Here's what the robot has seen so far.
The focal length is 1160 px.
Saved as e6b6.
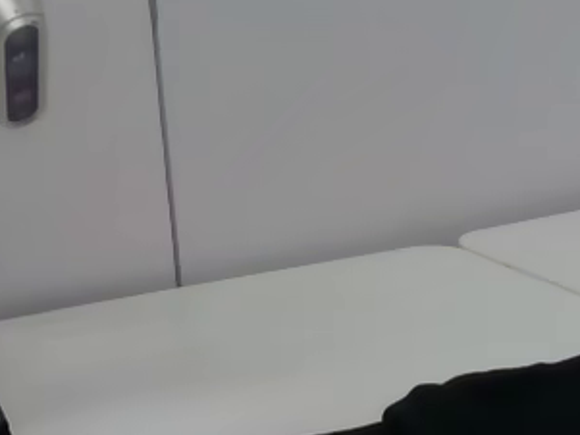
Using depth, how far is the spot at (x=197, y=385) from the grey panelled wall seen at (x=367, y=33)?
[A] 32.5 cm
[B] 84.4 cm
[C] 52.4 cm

A

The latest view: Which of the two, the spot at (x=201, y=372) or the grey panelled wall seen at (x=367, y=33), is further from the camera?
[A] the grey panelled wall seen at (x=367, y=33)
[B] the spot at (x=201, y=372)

A

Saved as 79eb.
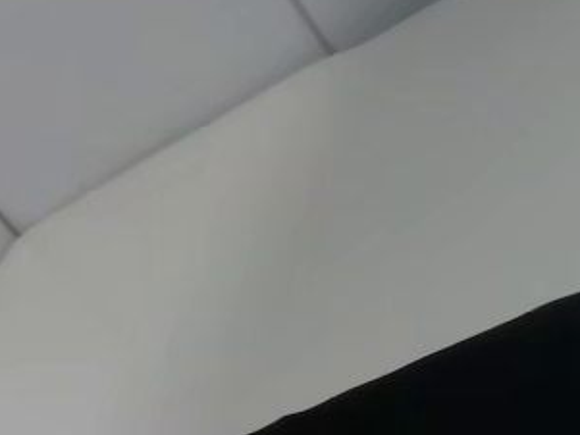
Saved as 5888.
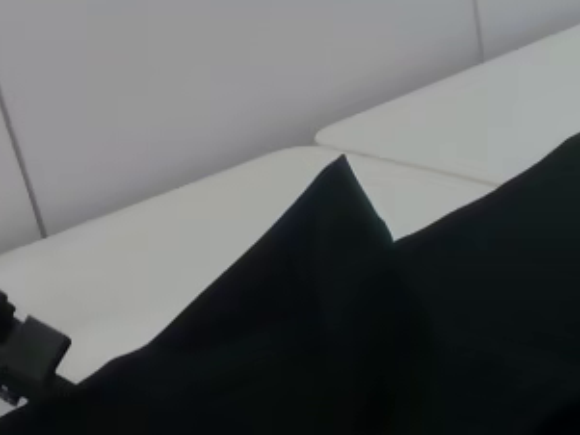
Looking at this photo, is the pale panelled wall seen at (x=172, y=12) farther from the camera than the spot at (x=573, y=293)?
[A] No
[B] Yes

B

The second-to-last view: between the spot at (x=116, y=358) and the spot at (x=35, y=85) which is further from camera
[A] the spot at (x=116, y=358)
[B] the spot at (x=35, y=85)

B

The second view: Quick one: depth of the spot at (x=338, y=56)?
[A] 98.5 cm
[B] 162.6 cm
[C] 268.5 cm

A

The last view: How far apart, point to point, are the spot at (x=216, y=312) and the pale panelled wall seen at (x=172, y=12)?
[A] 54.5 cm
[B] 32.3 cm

B

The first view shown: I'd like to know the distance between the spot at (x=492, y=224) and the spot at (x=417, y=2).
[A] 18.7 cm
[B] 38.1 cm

A

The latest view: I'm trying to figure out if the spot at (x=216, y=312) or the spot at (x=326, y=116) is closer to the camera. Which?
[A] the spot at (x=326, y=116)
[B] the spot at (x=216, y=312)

B

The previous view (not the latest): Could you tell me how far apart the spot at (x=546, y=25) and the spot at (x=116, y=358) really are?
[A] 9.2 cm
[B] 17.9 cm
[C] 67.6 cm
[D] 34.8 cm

D

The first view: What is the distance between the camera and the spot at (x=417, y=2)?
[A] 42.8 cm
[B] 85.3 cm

B

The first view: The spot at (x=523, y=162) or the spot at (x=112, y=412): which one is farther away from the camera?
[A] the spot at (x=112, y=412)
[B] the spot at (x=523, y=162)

B

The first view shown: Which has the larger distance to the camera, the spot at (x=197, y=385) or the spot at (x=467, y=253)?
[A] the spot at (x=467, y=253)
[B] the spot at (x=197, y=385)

A

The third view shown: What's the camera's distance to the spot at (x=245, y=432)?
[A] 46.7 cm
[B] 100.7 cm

A

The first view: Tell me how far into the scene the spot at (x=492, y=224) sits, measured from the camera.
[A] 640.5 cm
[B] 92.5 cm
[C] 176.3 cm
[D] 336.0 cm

B

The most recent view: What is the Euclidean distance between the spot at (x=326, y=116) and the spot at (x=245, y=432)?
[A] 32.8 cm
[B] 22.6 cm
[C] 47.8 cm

C

